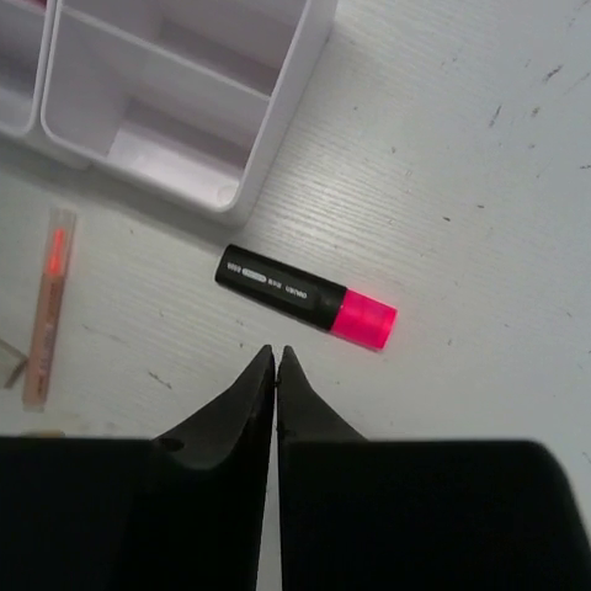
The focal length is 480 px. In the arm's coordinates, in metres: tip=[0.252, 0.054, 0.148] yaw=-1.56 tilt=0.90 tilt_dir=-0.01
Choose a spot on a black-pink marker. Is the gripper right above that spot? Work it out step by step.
Black-pink marker: at (325, 304)
Spot straight below the gripper: (280, 333)
Gap right in the image: about 0.026 m
Gap up in the image: about 0.018 m
Image right, in the arm's axes = (cos(yaw), sin(yaw)) = (cos(-1.56), sin(-1.56)) = (0.011, -1.000)
Image up, in the arm's axes = (-sin(yaw), cos(yaw)) = (1.000, 0.011)
Move = gap right * image right + gap up * image up = 0.026 * (0.011, -1.000) + 0.018 * (1.000, 0.011) = (0.018, -0.026) m
New position = tip + move = (0.252, 0.054) + (0.018, -0.026) = (0.270, 0.028) m
Length of the move = sqrt(0.018^2 + (-0.026)^2) = 0.032 m
Lined up (within 0.02 m)? 0.032 >= 0.02, so no
